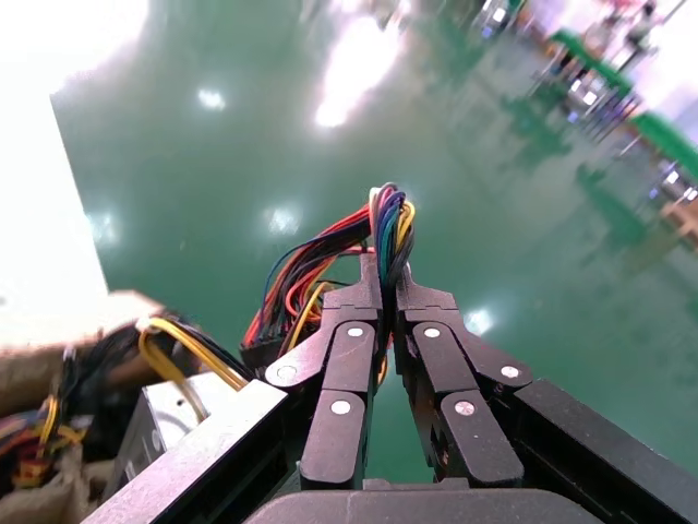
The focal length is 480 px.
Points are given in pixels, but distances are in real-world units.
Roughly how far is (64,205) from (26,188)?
0.06 metres

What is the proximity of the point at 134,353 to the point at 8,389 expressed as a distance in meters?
0.08

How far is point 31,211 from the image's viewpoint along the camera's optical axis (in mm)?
681

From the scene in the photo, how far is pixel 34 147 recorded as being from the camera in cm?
75.2

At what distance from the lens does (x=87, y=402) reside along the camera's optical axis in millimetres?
324

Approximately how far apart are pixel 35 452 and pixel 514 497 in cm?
33.9

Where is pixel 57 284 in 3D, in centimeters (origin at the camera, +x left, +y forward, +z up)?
(39.3, 64.0, -3.0)

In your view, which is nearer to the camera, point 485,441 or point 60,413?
point 485,441

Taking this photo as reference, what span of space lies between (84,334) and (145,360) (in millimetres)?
48

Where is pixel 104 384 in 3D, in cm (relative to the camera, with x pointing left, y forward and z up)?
(17.5, 33.8, -8.7)

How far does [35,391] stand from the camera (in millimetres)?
331

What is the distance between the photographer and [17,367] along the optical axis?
31.9 cm

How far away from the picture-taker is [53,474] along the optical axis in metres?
0.31

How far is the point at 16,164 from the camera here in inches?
28.28

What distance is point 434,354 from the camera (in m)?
0.11
